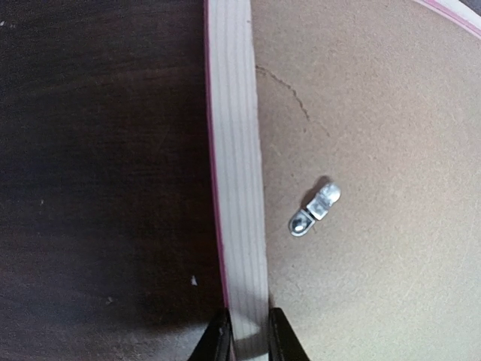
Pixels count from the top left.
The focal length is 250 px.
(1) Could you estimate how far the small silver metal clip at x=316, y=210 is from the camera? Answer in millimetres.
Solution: 102 millimetres
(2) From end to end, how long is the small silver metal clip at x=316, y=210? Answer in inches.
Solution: 1.1 inches
